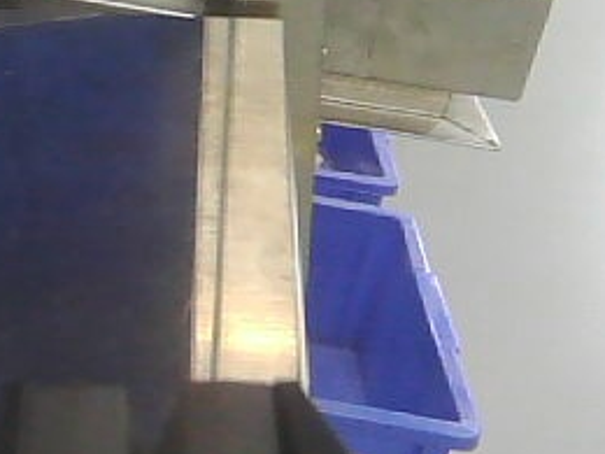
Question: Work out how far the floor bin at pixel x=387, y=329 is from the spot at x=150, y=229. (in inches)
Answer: About 35.9 in.

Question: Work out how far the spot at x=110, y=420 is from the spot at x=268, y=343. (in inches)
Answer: About 9.7 in.

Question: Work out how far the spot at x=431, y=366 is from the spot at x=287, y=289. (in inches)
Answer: About 32.4 in.

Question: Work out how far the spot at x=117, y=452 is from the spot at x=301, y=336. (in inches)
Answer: About 10.2 in.

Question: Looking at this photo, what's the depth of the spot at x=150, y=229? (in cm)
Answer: About 40.0 cm.

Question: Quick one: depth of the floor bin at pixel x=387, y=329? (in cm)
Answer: About 129.3 cm.

